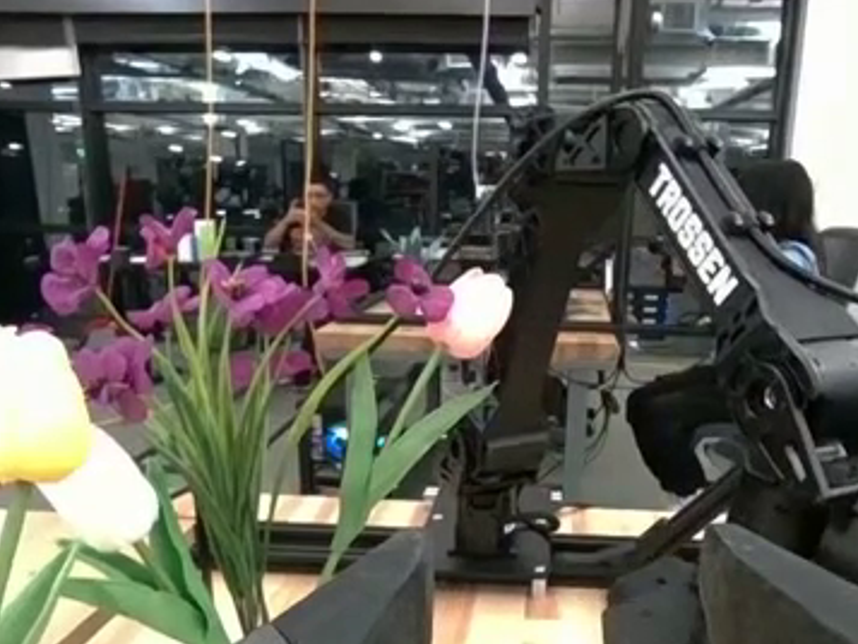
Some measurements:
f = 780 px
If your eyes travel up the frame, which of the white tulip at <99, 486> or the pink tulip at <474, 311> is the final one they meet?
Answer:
the pink tulip
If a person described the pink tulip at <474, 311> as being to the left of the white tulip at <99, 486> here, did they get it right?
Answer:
no
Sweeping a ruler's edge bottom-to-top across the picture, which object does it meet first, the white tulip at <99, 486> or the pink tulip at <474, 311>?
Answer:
the white tulip
